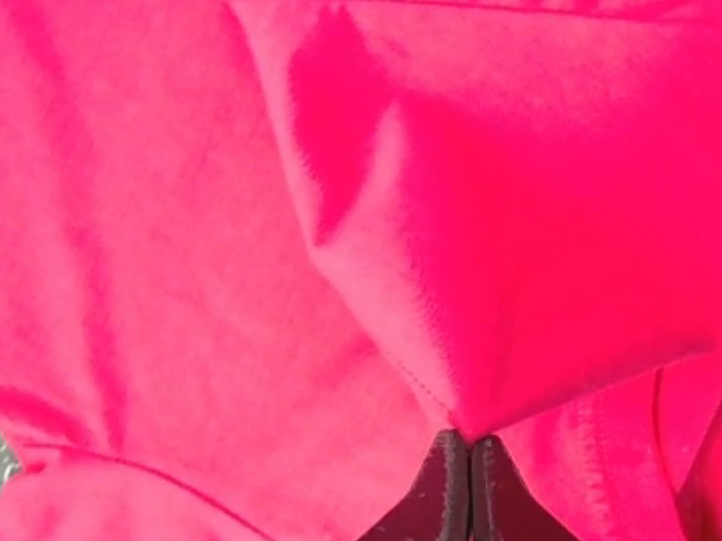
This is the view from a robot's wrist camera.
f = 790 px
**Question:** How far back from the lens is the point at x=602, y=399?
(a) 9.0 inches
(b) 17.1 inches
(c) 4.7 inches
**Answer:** (a)

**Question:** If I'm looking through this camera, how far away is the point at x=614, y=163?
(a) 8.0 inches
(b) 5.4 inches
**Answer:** (a)

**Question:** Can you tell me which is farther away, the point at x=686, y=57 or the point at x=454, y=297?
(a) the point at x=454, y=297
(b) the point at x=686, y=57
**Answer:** (b)

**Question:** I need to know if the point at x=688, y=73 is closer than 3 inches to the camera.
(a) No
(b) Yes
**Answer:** (a)

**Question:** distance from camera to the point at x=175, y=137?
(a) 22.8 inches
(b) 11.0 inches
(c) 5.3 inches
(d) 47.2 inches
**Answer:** (b)

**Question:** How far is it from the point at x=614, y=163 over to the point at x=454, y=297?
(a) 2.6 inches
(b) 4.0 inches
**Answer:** (a)

